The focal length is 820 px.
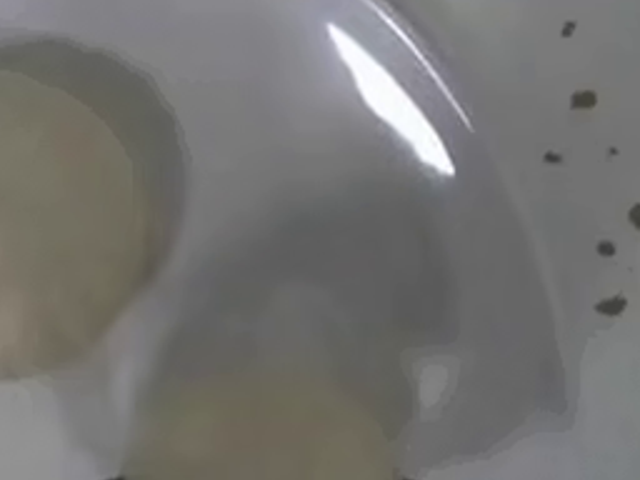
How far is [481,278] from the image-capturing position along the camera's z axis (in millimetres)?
249

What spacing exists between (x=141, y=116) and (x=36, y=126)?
0.03 m

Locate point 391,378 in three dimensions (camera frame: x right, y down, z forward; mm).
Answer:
(20, 42, 246)

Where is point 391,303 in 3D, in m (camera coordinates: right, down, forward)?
(0.020, 0.019, 0.245)

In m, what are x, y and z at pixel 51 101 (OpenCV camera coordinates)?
(-0.074, -0.038, 0.220)

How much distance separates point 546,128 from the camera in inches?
10.44

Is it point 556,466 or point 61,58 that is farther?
point 556,466

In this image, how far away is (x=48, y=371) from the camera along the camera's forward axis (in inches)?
8.51

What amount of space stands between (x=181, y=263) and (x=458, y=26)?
0.11 metres

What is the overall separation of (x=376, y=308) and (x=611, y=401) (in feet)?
0.28

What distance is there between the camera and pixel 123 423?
0.23 meters

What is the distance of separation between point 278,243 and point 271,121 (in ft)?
0.11

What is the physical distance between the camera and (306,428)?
0.23m

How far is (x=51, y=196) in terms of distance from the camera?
0.709ft

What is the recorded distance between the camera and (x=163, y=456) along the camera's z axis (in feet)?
0.73

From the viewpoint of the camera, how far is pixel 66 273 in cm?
21.6

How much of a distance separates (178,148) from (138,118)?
1.4 cm

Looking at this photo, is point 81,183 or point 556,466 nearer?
point 81,183

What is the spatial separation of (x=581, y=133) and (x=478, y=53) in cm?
4.1

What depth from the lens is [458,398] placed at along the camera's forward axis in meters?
0.25

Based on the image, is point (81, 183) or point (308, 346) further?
point (308, 346)
